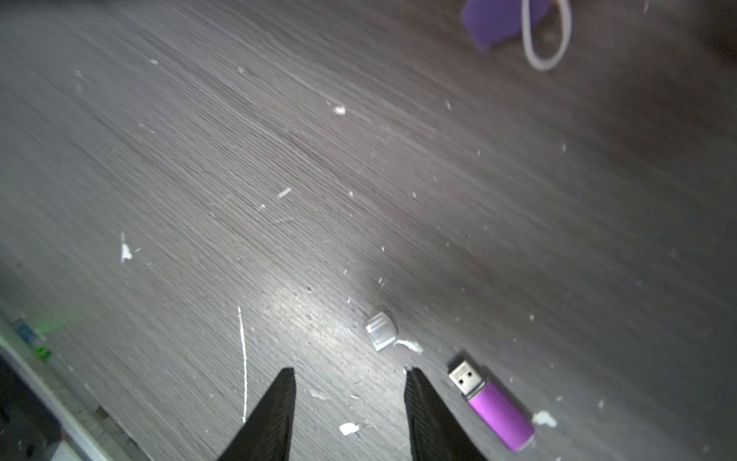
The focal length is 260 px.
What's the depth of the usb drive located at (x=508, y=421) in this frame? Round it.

13 cm.

